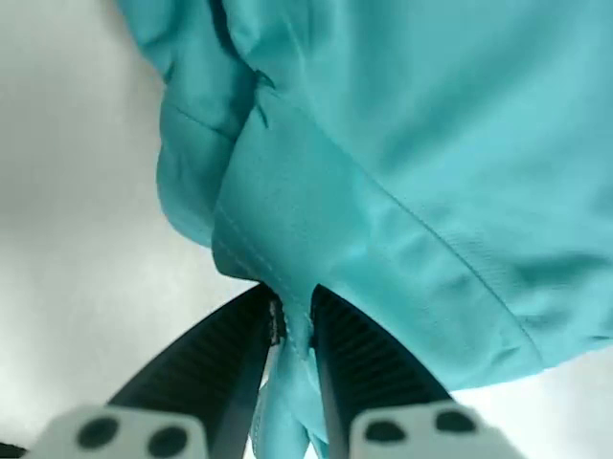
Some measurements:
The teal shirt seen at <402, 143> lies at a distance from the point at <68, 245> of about one hundred nineteen millimetres.
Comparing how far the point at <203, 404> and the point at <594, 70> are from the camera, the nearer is the point at <203, 404>.
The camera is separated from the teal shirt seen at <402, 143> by one hundred thirty-seven millimetres.
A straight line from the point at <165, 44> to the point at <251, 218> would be fifty-six millimetres long.
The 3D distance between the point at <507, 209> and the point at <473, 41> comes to fifty-six millimetres.
